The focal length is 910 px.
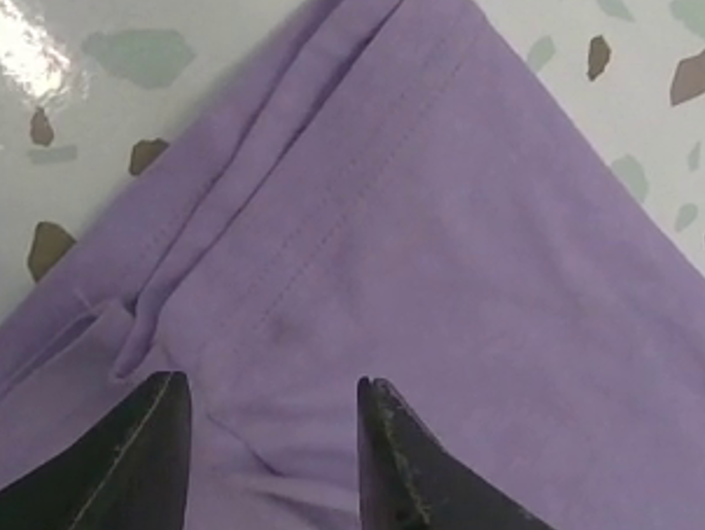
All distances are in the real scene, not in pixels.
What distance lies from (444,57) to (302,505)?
117 mm

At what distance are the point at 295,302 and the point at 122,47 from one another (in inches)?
2.87

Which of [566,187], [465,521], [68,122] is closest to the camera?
[465,521]

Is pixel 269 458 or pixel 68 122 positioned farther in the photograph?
pixel 269 458

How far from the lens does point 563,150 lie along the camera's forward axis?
0.243m

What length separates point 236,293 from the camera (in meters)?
0.217

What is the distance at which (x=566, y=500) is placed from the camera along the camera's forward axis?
25.6 centimetres

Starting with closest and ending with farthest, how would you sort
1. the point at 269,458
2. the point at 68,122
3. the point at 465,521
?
1. the point at 465,521
2. the point at 68,122
3. the point at 269,458

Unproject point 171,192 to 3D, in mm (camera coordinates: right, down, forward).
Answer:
(-42, -17, 211)

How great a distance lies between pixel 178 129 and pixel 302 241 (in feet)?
0.130

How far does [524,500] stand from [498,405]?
2.8cm

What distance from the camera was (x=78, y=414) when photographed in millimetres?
207

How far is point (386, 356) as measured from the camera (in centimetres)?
23.4

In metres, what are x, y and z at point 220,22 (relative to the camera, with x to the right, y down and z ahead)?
(-0.032, -0.058, 0.215)

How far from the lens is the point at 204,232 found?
21.4cm

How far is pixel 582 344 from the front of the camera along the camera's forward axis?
25.5cm

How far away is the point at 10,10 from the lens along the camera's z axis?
0.198 meters

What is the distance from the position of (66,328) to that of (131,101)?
54 mm

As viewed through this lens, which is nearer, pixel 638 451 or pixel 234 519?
pixel 234 519

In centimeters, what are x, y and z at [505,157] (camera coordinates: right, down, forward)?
(3.9, -2.8, 23.5)

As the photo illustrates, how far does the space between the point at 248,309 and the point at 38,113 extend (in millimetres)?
66

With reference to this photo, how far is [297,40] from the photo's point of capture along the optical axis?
221mm

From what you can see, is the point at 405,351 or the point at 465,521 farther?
the point at 405,351
